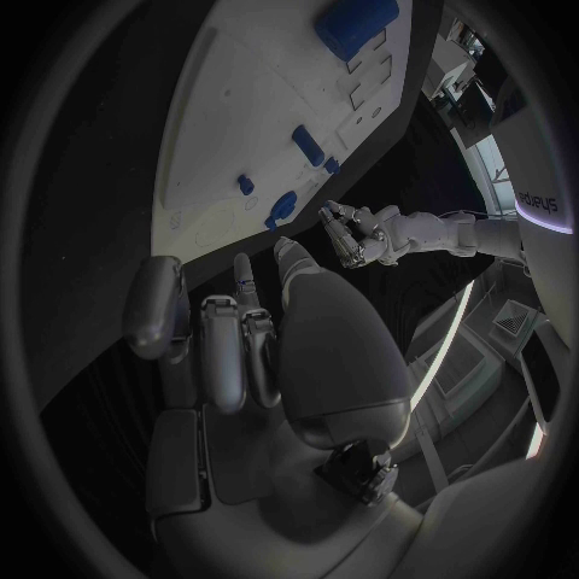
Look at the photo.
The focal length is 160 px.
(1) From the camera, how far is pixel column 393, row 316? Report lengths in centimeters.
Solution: Around 105.9 cm
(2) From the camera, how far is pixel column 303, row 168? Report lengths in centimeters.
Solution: Around 24.5 cm
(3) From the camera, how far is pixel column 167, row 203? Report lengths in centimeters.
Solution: Around 9.8 cm
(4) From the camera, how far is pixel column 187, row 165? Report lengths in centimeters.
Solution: Around 8.9 cm
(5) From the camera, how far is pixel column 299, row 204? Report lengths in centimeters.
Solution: Around 39.3 cm
